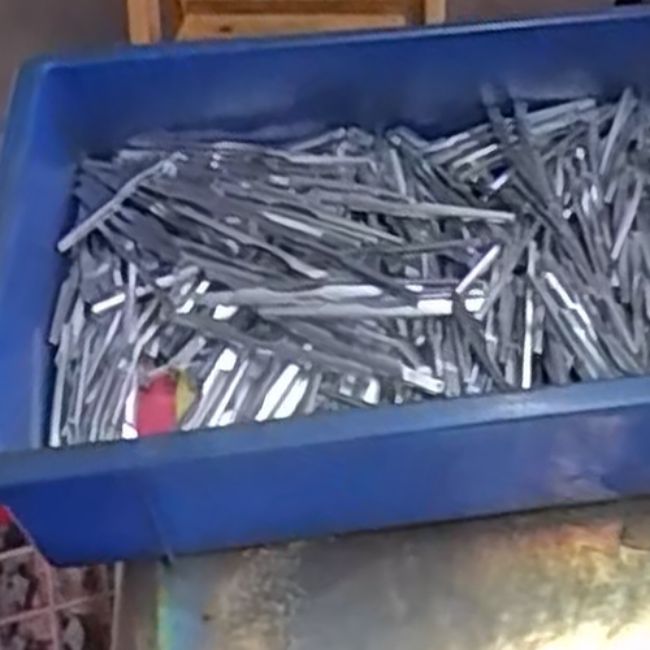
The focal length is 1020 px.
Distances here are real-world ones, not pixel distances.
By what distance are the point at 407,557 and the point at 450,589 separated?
0.076ft

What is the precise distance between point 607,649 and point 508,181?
253 mm

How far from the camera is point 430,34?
1.828ft

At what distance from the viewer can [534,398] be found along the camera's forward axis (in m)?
0.357

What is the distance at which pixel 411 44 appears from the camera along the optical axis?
0.571 metres

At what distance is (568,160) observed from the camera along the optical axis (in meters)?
0.540

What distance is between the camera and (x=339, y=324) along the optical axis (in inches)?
18.59

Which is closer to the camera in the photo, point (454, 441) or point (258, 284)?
point (454, 441)

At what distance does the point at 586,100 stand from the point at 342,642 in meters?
0.339

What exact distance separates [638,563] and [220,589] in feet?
0.546

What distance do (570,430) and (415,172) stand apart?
0.742 feet

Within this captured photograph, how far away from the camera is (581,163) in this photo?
0.534 m

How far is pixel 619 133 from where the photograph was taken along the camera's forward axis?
545 millimetres

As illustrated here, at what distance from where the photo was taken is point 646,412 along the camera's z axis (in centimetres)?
35.7

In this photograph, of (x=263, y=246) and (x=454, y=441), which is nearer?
(x=454, y=441)

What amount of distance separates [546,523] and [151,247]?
0.761 feet

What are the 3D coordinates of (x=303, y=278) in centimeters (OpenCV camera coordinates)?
(-0.9, -2.0, 48.8)

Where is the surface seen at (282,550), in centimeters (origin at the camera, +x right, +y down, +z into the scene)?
(-1.7, 9.1, 41.2)

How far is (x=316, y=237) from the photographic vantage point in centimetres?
50.7

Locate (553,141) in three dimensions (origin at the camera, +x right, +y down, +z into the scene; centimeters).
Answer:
(12.2, -9.7, 55.6)
